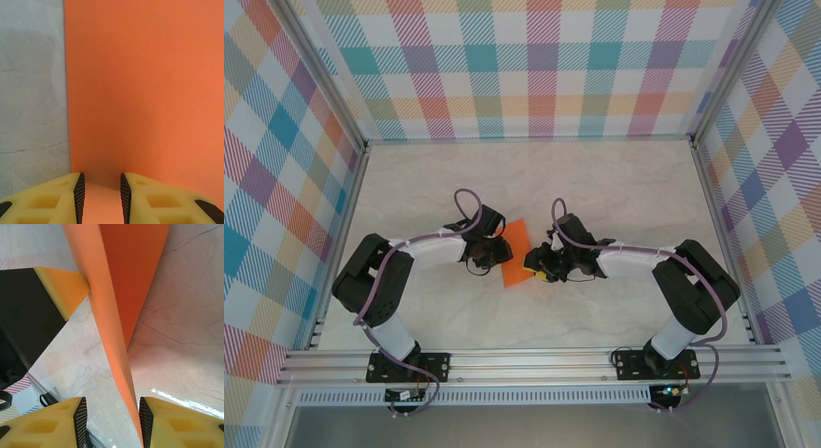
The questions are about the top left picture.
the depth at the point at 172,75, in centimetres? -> Somewhere near 9 cm.
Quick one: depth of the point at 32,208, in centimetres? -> 6 cm, roughly.
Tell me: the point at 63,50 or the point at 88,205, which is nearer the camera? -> The point at 63,50 sits closer.
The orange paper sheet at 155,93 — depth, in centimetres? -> That's 9 cm.
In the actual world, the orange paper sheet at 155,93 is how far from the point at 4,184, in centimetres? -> Best guess: 8 cm.
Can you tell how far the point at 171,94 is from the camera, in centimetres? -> Approximately 10 cm.
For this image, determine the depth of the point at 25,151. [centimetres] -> The point at 25,151 sits about 8 cm away.
